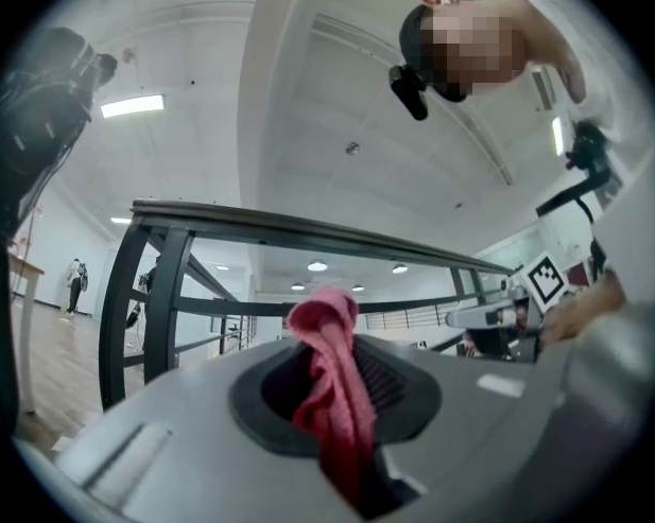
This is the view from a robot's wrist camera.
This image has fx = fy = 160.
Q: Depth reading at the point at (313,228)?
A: Approx. 0.41 m
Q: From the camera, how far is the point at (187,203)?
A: Approx. 0.30 m
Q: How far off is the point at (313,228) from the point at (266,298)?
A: Approx. 7.45 m
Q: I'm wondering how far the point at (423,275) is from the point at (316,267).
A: Approx. 4.55 m
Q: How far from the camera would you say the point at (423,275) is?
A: Approx. 5.95 m
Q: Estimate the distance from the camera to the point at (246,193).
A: Approx. 1.65 m
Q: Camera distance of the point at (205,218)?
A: Approx. 0.32 m
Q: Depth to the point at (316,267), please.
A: Approx. 4.14 m
